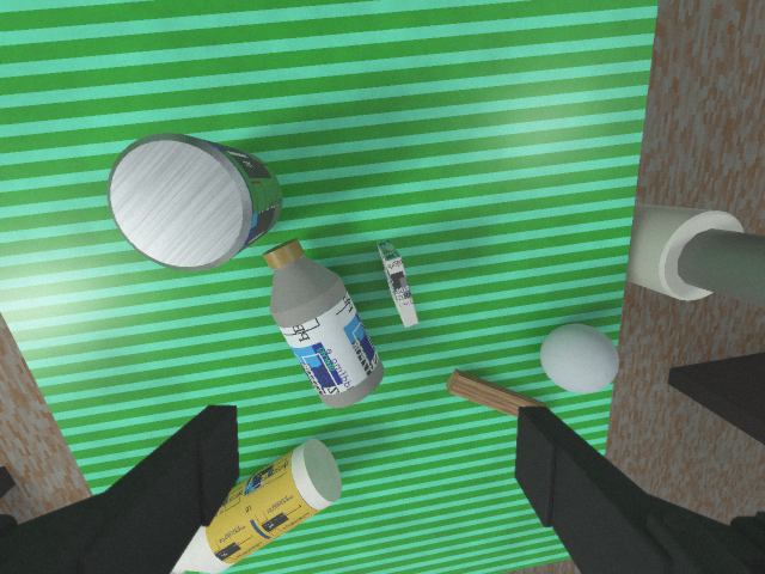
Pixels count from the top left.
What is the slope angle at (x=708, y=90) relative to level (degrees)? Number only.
0
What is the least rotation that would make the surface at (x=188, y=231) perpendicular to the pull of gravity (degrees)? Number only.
0
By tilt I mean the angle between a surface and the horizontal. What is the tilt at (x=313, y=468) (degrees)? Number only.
90
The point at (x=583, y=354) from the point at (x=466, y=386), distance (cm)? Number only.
11
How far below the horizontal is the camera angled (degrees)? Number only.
71
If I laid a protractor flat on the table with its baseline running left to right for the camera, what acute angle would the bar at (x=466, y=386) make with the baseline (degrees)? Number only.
26
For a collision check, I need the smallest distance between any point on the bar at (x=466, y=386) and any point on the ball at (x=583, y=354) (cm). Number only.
4
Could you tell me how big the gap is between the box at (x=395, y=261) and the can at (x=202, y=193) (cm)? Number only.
9
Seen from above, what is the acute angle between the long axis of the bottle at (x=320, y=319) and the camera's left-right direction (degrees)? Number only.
67
